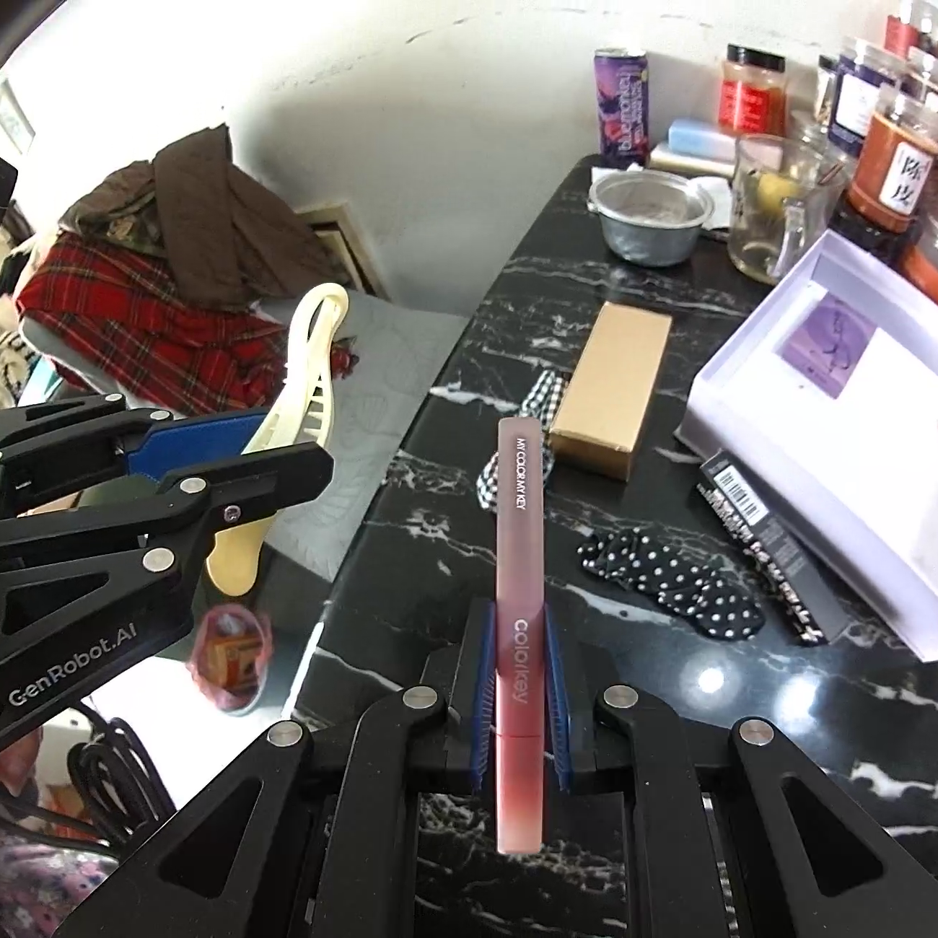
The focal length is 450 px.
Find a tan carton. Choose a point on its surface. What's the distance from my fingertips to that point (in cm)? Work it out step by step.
Where the fingertips would meet: pixel (524, 615), depth ≈ 12.9 cm
Tan carton: pixel (612, 390), depth ≈ 23.0 cm
Ahead = object depth − fingertip depth = 23.0 − 12.9 = 10.1 cm
Right of the fingertips ≈ 4.8 cm
Down from the fingertips ≈ -9.1 cm
Straight-line distance = √(ahead² + right² + down²) = √(10.1² + 4.8² + (-9.1)²) = 14.4 cm
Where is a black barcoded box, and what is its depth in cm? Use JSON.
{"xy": [768, 542], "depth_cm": 19.7}
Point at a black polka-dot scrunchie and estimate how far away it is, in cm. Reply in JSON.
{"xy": [674, 578], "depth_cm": 22.3}
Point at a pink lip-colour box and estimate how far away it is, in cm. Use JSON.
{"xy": [520, 614], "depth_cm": 11.3}
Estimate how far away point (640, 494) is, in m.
0.244
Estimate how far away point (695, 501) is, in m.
0.238
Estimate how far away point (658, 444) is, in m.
0.255
